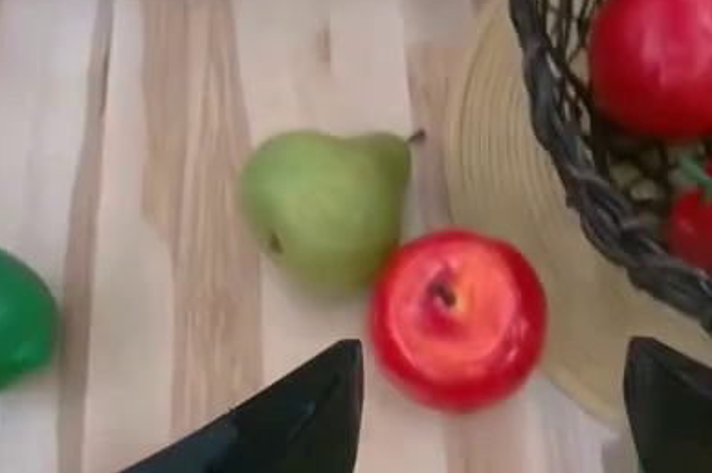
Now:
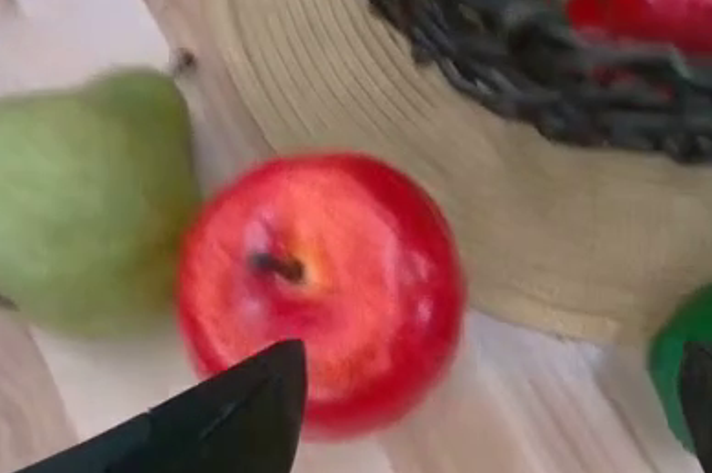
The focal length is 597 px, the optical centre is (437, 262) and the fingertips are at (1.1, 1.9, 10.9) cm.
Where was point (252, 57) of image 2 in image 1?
[462, 150]
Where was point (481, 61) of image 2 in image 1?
[602, 232]
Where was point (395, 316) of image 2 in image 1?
[495, 349]
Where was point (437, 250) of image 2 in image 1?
[535, 322]
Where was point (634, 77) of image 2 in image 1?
[678, 276]
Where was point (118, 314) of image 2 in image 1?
[328, 281]
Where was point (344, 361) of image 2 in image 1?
[457, 361]
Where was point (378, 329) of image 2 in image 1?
[483, 351]
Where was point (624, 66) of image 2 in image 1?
[672, 270]
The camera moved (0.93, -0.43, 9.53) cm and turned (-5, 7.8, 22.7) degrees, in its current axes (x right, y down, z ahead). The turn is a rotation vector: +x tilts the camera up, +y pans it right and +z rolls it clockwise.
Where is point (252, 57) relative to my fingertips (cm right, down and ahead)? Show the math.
Same point in image 1: (462, 150)
Lens distortion: small
With the camera's turn undone = (462, 150) rotated by (5, -7.8, -22.7) degrees = (325, 110)
Shift in x = 325 - 252 = 73 px
Pixels from centre = 325 - 437 = -112 px
Depth = (focal length * move right - pixels from centre * move ahead) / shift = (597 * 0.93 - (-112) * 9.53) / 73 = (555.21 - (-1067.36)) / 73 = 1622.57 / 73 = 22.2 cm
Right of the camera = (x - centre x) * depth / focal length = (252 - 437) * 22.2 / 597 = -6.9 cm
Down from the camera = (y - centre y) * depth / focal length = (57 - 262) * 22.2 / 597 = -7.6 cm
From the fingertips = (right, down, depth) - fingertips = (-6.9, -7.6, 22.2) - (1.1, 1.9, 10.9) = (-8.0, -9.5, 11.3) cm
Would the fingertips close on that exact spot? no
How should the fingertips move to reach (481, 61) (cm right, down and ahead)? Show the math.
Same point in image 1: (602, 232)
Lens distortion: small
With the camera's turn undone = (602, 232) rotated by (5, -7.8, -22.7) degrees = (487, 137)
Shift in y = 137 - 61 = 76 px
Pixels from centre = 137 - 262 = -125 px
Depth = (focal length * move down - pixels from centre * move ahead) / shift = (597 * (-0.43) - (-125) * 9.53) / 76 = (-256.71 - (-1191.25)) / 76 = 934.54 / 76 = 12.3 cm
Right of the camera = (x - centre x) * depth / focal length = (481 - 437) * 12.3 / 597 = 0.9 cm
Down from the camera = (y - centre y) * depth / focal length = (61 - 262) * 12.3 / 597 = -4.1 cm
From the fingertips = (right, down, depth) - fingertips = (0.9, -4.1, 12.3) - (1.1, 1.9, 10.9) = (-0.2, -6.0, 1.4) cm
Would the fingertips close on that exact spot? no
